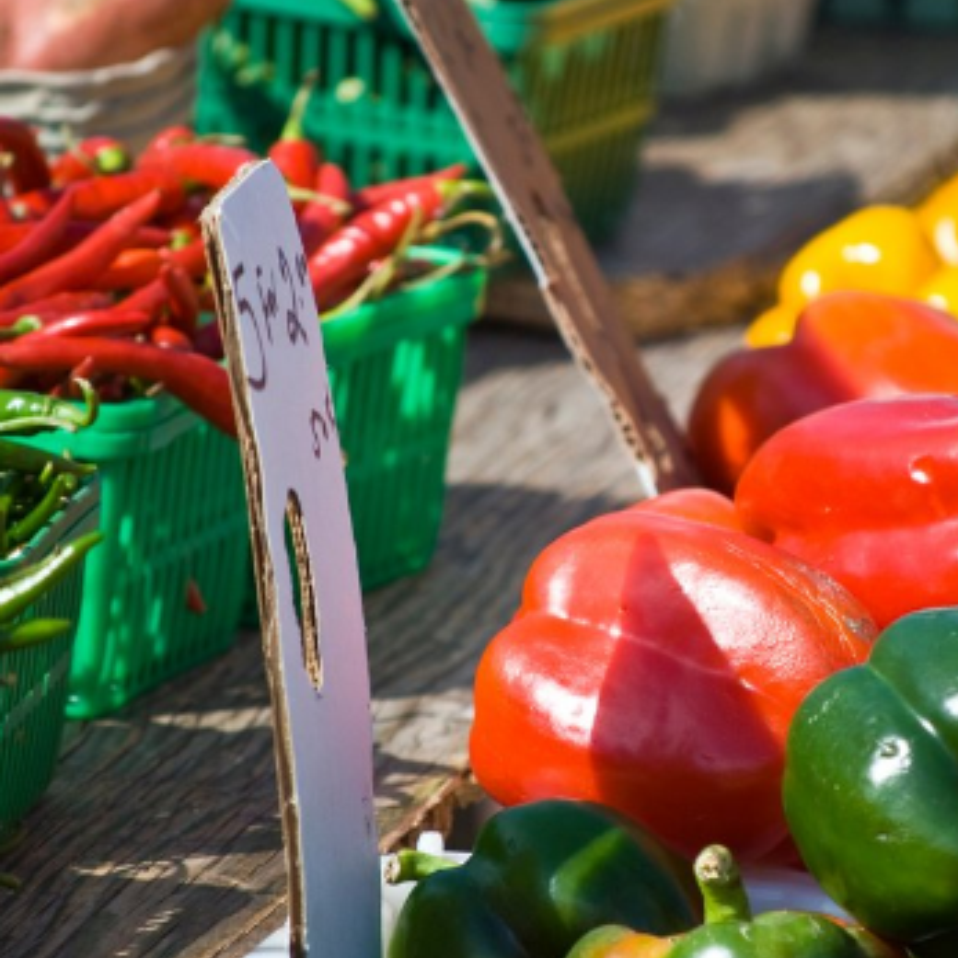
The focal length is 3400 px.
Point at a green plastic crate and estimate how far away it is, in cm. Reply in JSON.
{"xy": [401, 95], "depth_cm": 134.6}
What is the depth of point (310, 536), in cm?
75.9
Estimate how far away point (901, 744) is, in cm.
74.9
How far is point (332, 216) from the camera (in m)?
1.095
